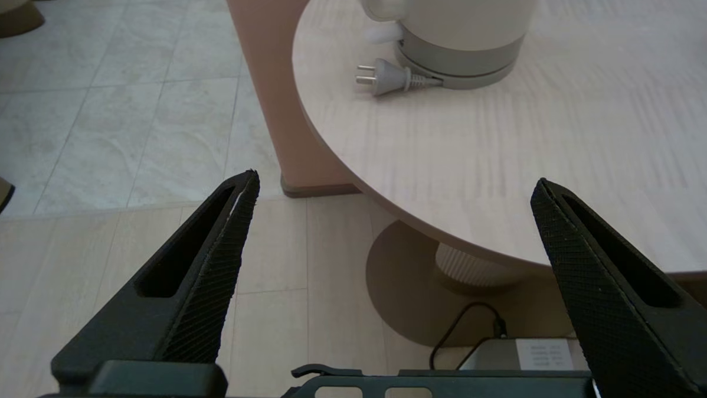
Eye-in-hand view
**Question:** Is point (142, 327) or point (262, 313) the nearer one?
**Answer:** Of point (142, 327) and point (262, 313), the shallower in depth is point (142, 327).

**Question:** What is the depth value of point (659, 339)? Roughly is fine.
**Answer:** Judging by eye, point (659, 339) is 0.07 meters from the camera.

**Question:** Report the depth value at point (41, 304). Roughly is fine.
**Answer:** From the lens, point (41, 304) is about 1.11 meters away.

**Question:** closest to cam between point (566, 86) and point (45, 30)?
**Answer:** When point (566, 86) and point (45, 30) are compared by distance to the camera, the closer is point (566, 86).

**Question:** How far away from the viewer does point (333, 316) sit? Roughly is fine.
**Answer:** Point (333, 316) is at a depth of 1.06 meters.

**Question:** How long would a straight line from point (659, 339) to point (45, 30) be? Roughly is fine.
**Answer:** Between point (659, 339) and point (45, 30), the distance is 2.48 meters.

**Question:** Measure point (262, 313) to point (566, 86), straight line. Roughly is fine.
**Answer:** Measured in 3D, the distance from point (262, 313) to point (566, 86) is 0.92 meters.

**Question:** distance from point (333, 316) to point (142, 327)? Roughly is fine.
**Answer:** The direct distance between point (333, 316) and point (142, 327) works out to 1.03 meters.

